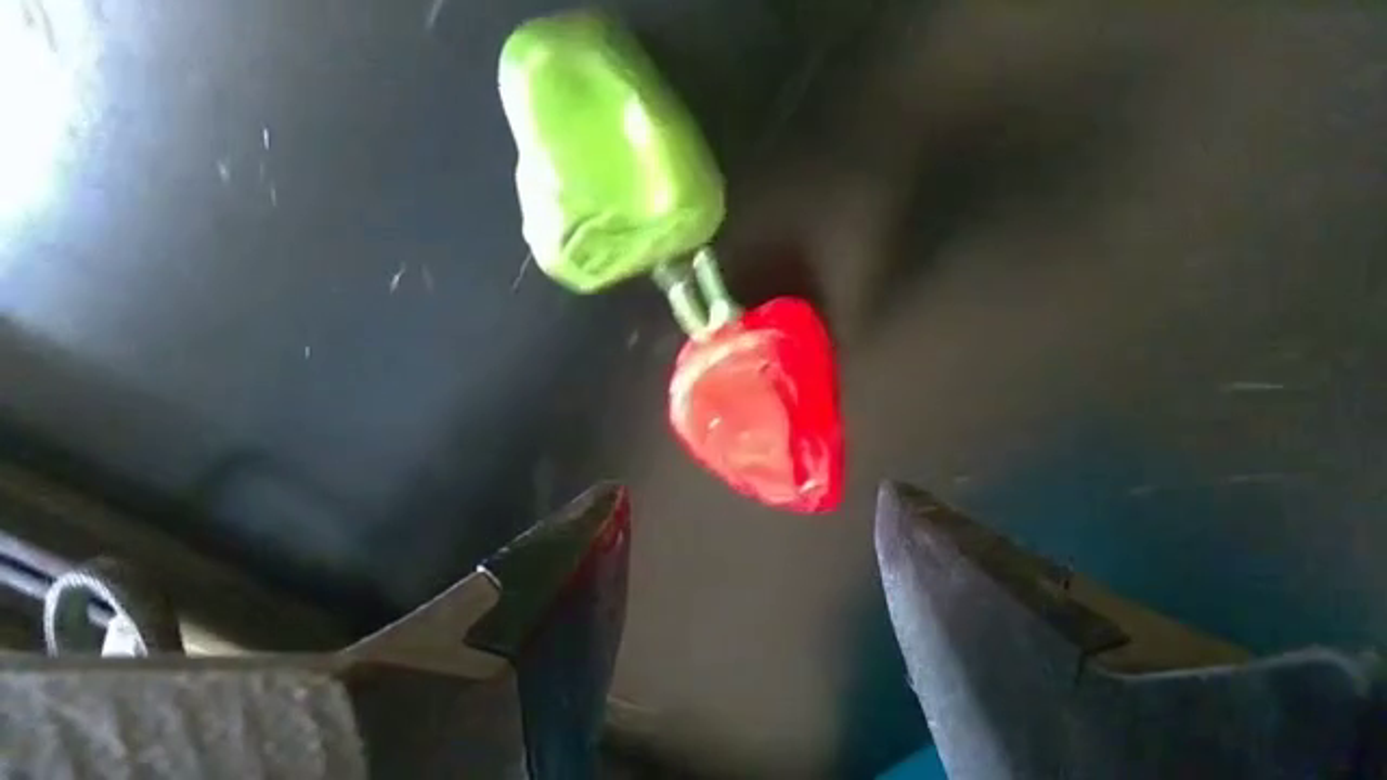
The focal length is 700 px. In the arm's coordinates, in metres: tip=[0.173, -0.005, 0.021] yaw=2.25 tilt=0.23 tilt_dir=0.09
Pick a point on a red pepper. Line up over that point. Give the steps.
Red pepper: at (753, 382)
Spot straight below the gripper: (766, 484)
Gap right in the image ~ -0.003 m
Gap up in the image ~ 0.018 m
Image right, in the arm's axes = (cos(yaw), sin(yaw)) = (cos(2.25), sin(2.25)) = (-0.628, 0.778)
Image up, in the arm's axes = (-sin(yaw), cos(yaw)) = (-0.778, -0.628)
Move = gap right * image right + gap up * image up = -0.003 * (-0.628, 0.778) + 0.018 * (-0.778, -0.628) = (-0.012, -0.014) m
Target = tip + move = (0.173, -0.005) + (-0.012, -0.014) = (0.161, -0.019) m
Distance to move = sqrt((-0.012)**2 + (-0.014)**2) = 0.018 m
Lined up already (within 0.02 m)? 0.018 < 0.02, so yes
